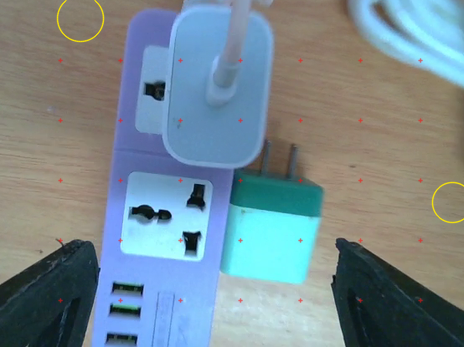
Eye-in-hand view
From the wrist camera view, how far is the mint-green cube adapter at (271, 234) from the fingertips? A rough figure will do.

2 inches

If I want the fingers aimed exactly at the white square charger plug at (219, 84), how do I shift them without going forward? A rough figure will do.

Right: 0 inches, up: 2 inches

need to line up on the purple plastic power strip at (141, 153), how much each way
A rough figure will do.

Left: 1 inch, up: 0 inches

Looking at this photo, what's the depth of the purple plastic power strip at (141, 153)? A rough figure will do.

5 inches

